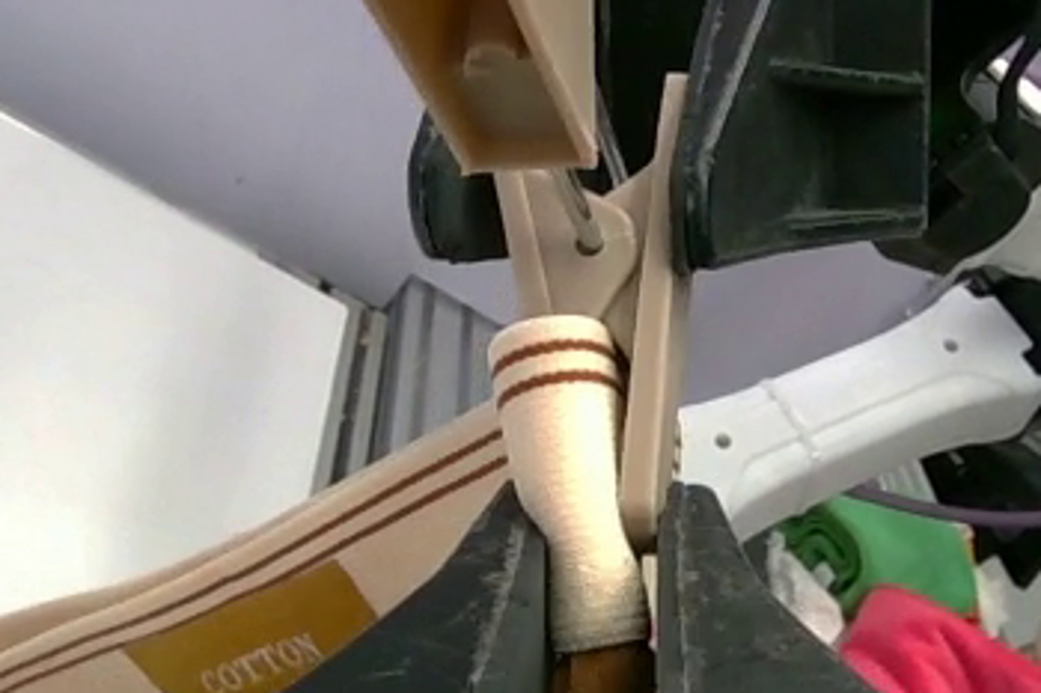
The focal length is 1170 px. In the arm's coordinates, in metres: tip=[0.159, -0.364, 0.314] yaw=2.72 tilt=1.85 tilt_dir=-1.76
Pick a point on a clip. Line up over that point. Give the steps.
Clip: at (643, 313)
Spot straight below the gripper: (611, 499)
Offset right in the image ≈ -0.009 m (measured in the arm's xy plane; from this camera angle, the point appears right of the landing spot)
Offset up in the image ≈ 0.009 m
Image right, in the arm's axes = (cos(yaw), sin(yaw)) = (cos(2.72), sin(2.72)) = (-0.912, 0.409)
Image up, in the arm's axes = (-sin(yaw), cos(yaw)) = (-0.409, -0.912)
Move = offset right · image right + offset up · image up = -0.009 · (-0.912, 0.409) + 0.009 · (-0.409, -0.912) = (0.005, -0.012) m
New position = tip + move = (0.159, -0.364) + (0.005, -0.012) = (0.164, -0.376) m
Distance to move = √(0.005² + (-0.012)²) = 0.013 m
Already lined up (within 0.02 m)? 0.013 < 0.02, so yes
